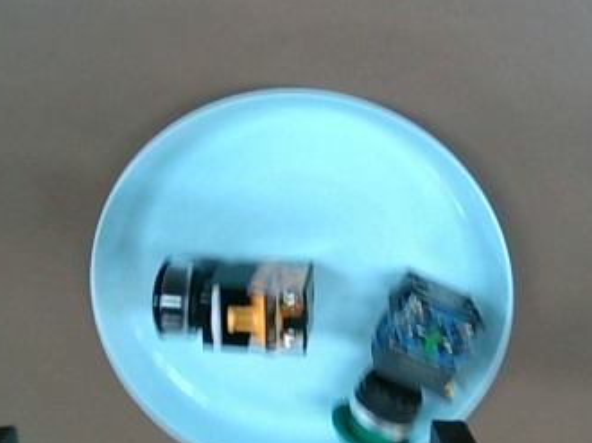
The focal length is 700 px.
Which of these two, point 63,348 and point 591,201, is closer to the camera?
point 591,201

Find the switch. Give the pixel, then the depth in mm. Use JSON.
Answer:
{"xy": [232, 305], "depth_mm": 293}

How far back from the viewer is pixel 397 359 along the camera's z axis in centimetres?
29.8

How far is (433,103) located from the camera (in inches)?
11.42

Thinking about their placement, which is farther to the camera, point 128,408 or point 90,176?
point 128,408

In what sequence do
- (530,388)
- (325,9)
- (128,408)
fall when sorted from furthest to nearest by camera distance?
(128,408) → (530,388) → (325,9)

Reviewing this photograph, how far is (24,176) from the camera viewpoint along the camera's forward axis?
0.318 m

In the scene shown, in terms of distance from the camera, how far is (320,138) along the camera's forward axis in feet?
0.972

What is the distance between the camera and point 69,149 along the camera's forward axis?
0.311m

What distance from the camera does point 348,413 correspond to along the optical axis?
0.323 metres

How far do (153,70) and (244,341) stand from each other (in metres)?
0.122

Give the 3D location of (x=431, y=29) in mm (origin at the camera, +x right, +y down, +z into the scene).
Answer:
(55, -78, 280)

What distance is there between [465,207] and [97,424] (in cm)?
21.5

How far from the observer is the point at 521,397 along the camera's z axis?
333 mm

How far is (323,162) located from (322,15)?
6.2 centimetres

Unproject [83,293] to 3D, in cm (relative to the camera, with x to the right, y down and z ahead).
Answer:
(-10.3, 3.4, 33.6)

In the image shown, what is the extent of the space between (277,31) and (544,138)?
0.120m

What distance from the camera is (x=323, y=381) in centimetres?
33.5
